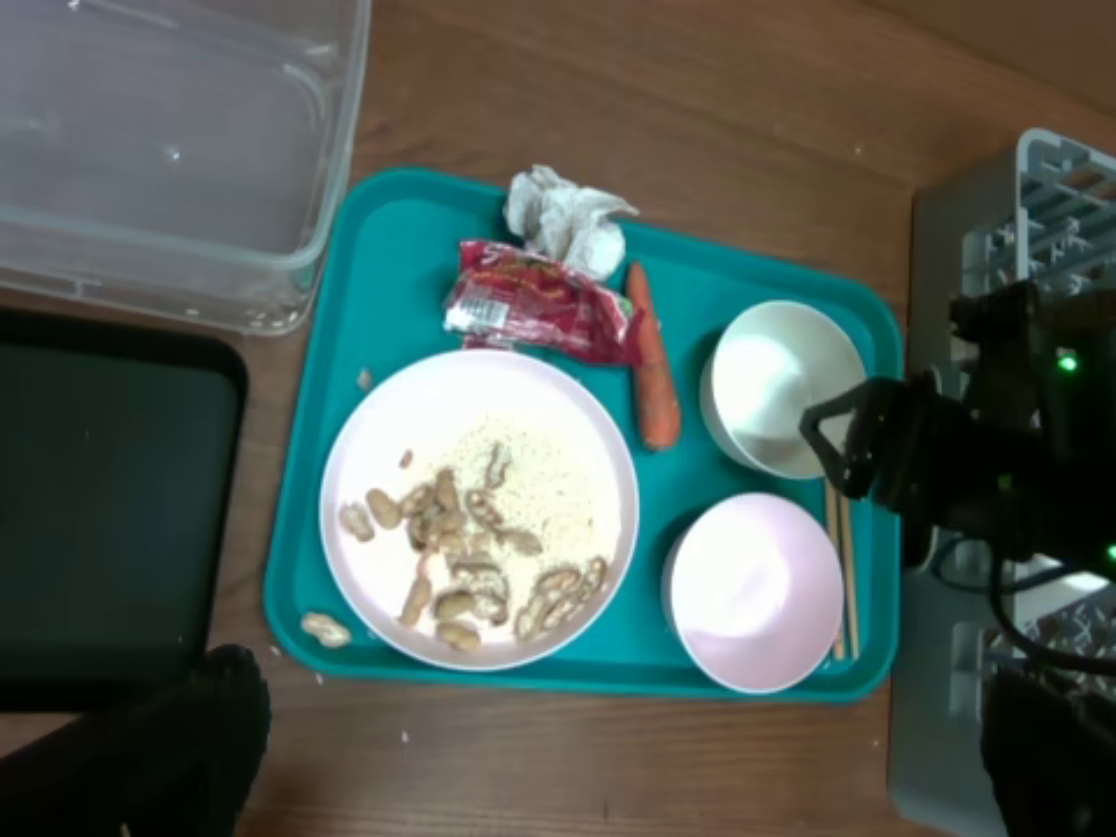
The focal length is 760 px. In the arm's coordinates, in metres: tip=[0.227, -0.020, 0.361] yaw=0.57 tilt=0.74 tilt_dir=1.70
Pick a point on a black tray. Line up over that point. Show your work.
Black tray: pixel (59, 419)
Where the gripper would land: (394, 597)
Gap right in the picture ≈ -0.176 m
Gap up in the picture ≈ 0.090 m
Picture right, in the arm's axes = (cos(yaw), sin(yaw)) = (cos(0.57), sin(0.57)) = (0.842, 0.540)
Picture up, in the arm's axes = (-sin(yaw), cos(yaw)) = (-0.540, 0.842)
Move = gap right · picture right + gap up · picture up = -0.176 · (0.842, 0.540) + 0.090 · (-0.540, 0.842) = (-0.197, -0.019) m
Goal = tip + move = (0.227, -0.020) + (-0.197, -0.019) = (0.030, -0.039) m
Distance to move = √((-0.197)² + (-0.019)²) = 0.198 m
Lined up before moving (within 0.02 m)? 0.198 ≥ 0.02, so no
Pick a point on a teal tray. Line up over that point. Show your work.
Teal tray: pixel (417, 210)
Where the gripper would land: (394, 597)
Gap right in the picture ≈ -0.003 m
Gap up in the picture ≈ 0.240 m
Picture right, in the arm's axes = (cos(yaw), sin(yaw)) = (cos(0.57), sin(0.57)) = (0.842, 0.540)
Picture up, in the arm's axes = (-sin(yaw), cos(yaw)) = (-0.540, 0.842)
Move = gap right · picture right + gap up · picture up = -0.003 · (0.842, 0.540) + 0.240 · (-0.540, 0.842) = (-0.132, 0.200) m
Goal = tip + move = (0.227, -0.020) + (-0.132, 0.200) = (0.095, 0.180) m
Distance to move = √((-0.132)² + 0.200²) = 0.240 m
Lined up before moving (within 0.02 m)? 0.240 ≥ 0.02, so no
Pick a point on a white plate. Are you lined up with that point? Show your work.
White plate: pixel (417, 410)
Where the gripper would land: (394, 597)
Gap right in the picture ≈ 0.005 m
Gap up in the picture ≈ 0.108 m
Picture right, in the arm's axes = (cos(yaw), sin(yaw)) = (cos(0.57), sin(0.57)) = (0.842, 0.540)
Picture up, in the arm's axes = (-sin(yaw), cos(yaw)) = (-0.540, 0.842)
Move = gap right · picture right + gap up · picture up = 0.005 · (0.842, 0.540) + 0.108 · (-0.540, 0.842) = (-0.054, 0.094) m
Goal = tip + move = (0.227, -0.020) + (-0.054, 0.094) = (0.173, 0.074) m
Distance to move = √((-0.054)² + 0.094²) = 0.108 m
Lined up (within 0.02 m)? 0.108 ≥ 0.02, so no
